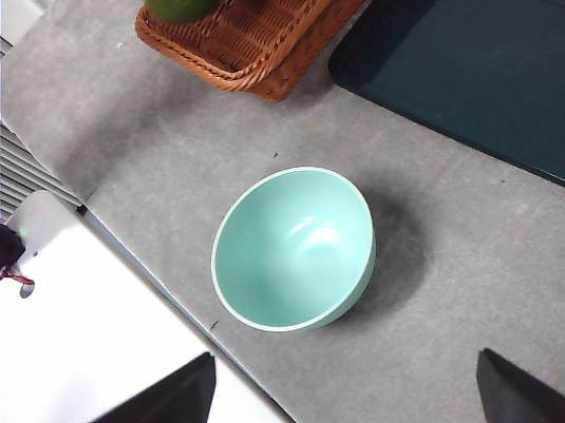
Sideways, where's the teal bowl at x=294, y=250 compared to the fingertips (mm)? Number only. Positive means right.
-42

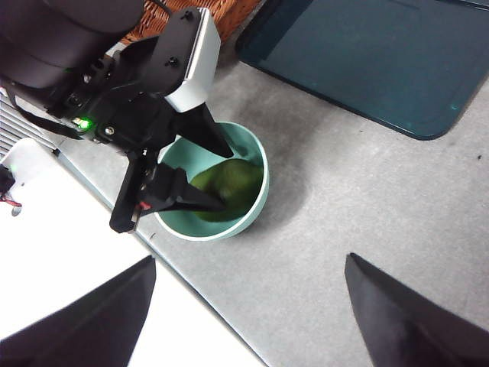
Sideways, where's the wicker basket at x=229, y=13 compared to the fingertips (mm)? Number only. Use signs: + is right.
-25

